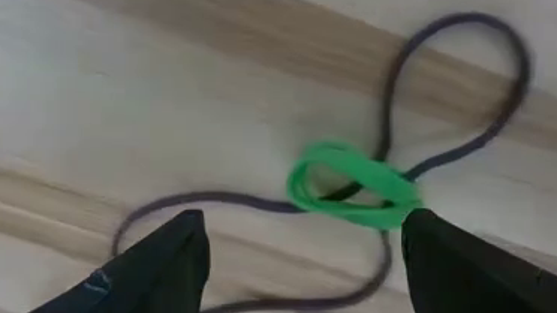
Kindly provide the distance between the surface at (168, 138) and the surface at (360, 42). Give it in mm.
As the crow flies, the surface at (168, 138) to the surface at (360, 42) is 59 mm.
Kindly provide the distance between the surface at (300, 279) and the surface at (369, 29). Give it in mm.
As the crow flies, the surface at (300, 279) to the surface at (369, 29) is 80 mm.
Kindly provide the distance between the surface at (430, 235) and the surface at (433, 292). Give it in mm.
As the crow flies, the surface at (430, 235) to the surface at (433, 292) is 11 mm.
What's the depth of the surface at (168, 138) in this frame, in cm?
In this image, the depth of the surface at (168, 138) is roughly 13.9 cm.
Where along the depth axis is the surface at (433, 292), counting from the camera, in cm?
The z-distance from the camera to the surface at (433, 292) is 9.2 cm.
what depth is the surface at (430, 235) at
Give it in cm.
From the lens, the surface at (430, 235) is about 9.2 cm away.
